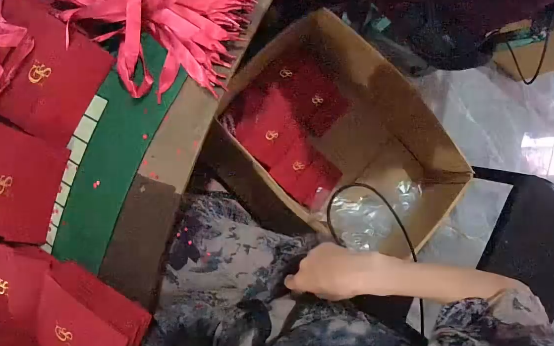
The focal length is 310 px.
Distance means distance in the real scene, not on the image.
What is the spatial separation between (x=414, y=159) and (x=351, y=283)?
25.99 inches

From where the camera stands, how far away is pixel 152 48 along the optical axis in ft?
1.123

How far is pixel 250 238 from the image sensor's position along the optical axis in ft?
1.585

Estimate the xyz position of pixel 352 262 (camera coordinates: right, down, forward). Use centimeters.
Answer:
(8.4, 10.0, 32.4)

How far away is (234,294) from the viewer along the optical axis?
46.4 centimetres

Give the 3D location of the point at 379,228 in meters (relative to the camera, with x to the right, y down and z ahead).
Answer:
(0.283, 0.152, 0.802)

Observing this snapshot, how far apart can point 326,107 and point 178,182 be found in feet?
1.858

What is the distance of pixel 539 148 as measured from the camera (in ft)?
3.162

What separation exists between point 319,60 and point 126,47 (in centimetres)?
58.0

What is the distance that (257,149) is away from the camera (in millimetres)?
793

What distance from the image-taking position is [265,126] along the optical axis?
78.9 centimetres

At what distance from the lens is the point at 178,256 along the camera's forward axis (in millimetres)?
431

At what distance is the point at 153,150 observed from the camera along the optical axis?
35.5cm

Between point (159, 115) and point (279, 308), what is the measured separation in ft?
1.091

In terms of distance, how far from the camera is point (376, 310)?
1.713 feet

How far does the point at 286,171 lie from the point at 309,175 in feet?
0.233

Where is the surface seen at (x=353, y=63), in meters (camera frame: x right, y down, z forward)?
(0.209, -0.314, 0.804)

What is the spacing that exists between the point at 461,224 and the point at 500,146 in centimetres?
36.1
